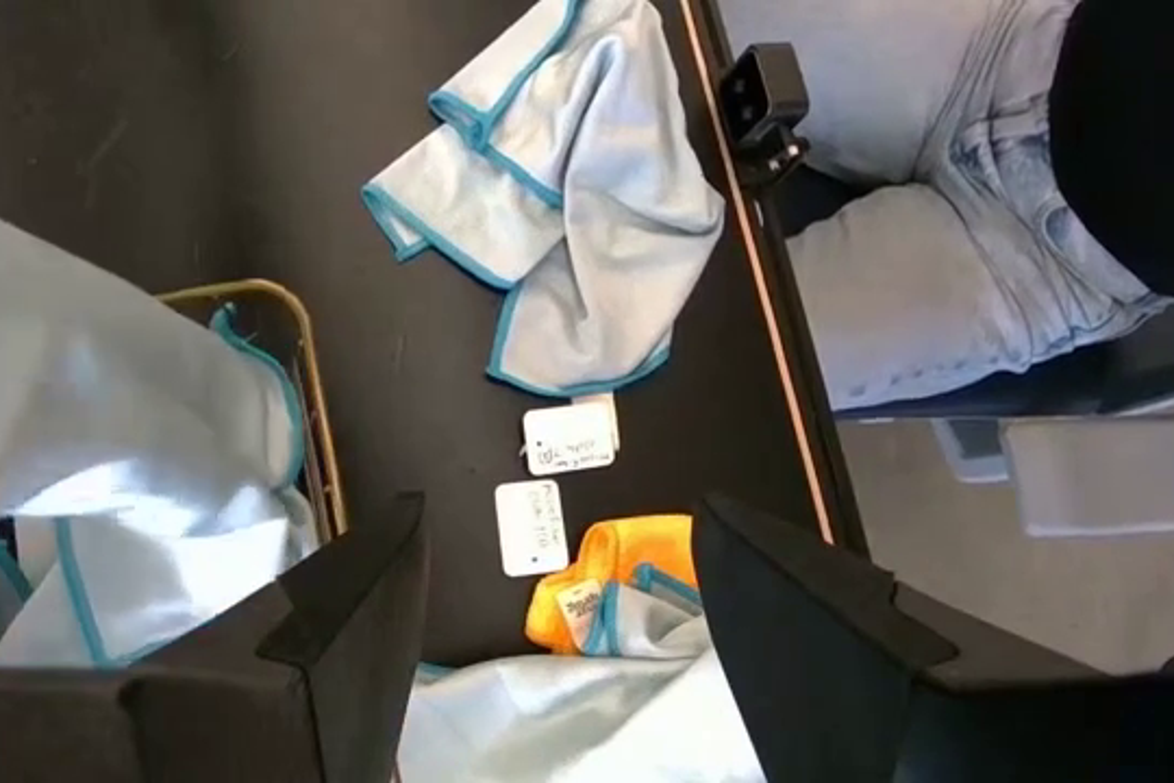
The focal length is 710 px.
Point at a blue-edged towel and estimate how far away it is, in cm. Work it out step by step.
Pixel: (548, 188)
Edges: (470, 65), (673, 318)
Size in the image = sqrt((673 - 470)^2 + (318 - 65)^2) = 324 px
Physical size: about 19.5 cm
Distance from the camera = focal length * physical size / size in the image = 710 * 19.5 / 324 = 42.7 cm
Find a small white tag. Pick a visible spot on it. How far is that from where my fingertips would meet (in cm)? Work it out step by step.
Where the fingertips would meet: pixel (565, 521), depth: about 11.0 cm
Small white tag: pixel (529, 499), depth: about 38.9 cm
Ahead = object depth - fingertip depth = 38.9 - 11.0 = 27.9 cm
Right of the fingertips: about 0.6 cm
Down from the fingertips: about 3.7 cm
Total distance = sqrt(ahead^2 + right^2 + down^2) = sqrt(27.9^2 + 0.6^2 + 3.7^2) = 28.2 cm
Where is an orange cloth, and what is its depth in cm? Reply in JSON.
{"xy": [640, 540], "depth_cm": 37.0}
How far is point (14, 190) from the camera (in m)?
0.38
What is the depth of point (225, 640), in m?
0.06
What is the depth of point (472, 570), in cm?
38.1
